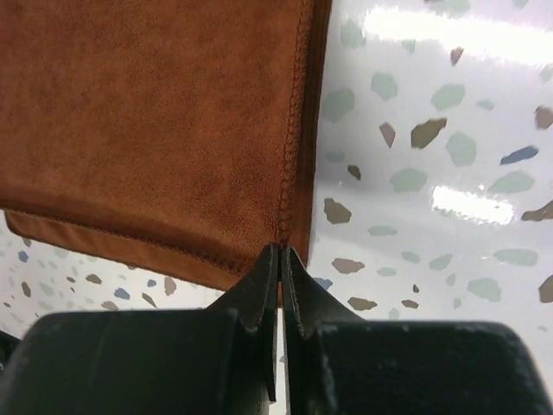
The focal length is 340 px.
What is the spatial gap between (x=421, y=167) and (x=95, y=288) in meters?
0.305

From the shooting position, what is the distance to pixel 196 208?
0.209m

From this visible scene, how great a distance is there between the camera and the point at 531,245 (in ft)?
0.604

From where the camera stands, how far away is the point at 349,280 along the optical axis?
22.9 centimetres

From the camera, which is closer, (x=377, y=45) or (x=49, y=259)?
(x=377, y=45)

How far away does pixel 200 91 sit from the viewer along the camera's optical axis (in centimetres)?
19.2

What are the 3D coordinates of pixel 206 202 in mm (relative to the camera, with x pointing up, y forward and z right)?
(6, 205, -46)

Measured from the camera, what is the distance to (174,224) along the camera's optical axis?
8.59 inches

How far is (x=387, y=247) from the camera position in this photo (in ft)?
0.695

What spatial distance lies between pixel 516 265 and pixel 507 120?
0.271 ft

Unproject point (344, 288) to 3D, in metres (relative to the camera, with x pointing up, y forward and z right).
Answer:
(-0.052, 0.233, 0.042)

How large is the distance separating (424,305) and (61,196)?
0.269 meters

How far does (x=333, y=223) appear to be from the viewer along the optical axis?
0.711ft

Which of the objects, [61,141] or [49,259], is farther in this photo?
[49,259]

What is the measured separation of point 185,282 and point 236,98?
0.531 feet

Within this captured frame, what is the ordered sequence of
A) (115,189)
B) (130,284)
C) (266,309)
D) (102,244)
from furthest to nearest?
(130,284), (102,244), (115,189), (266,309)

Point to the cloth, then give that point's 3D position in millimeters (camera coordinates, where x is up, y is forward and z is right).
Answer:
[155,120], at (57, 211, -80)

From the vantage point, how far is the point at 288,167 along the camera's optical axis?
0.179 meters
